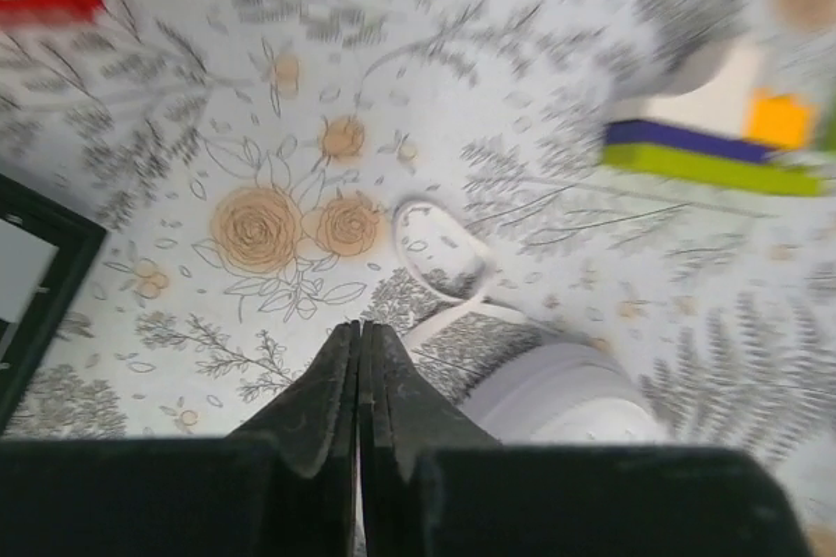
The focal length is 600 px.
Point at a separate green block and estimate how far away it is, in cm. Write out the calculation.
Position in the image: (651, 158)
Edges: (605, 152), (823, 186)
Span in the image = √((823 - 605)² + (186 - 152)²) = 221 px
True span ≈ 9.9 cm
Distance = focal length × true span / span in the image = 600 × 9.9 / 221 = 26.9 cm
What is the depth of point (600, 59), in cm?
28.0
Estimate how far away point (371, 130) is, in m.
0.27
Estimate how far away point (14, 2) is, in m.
0.21
